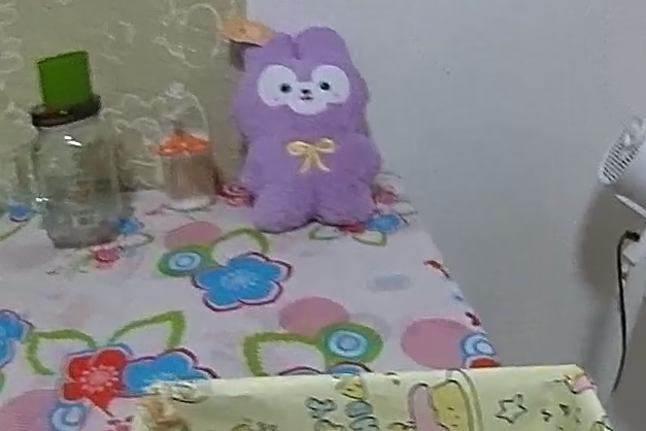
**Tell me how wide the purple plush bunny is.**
0.122 metres.

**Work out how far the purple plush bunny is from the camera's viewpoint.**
0.593 metres.

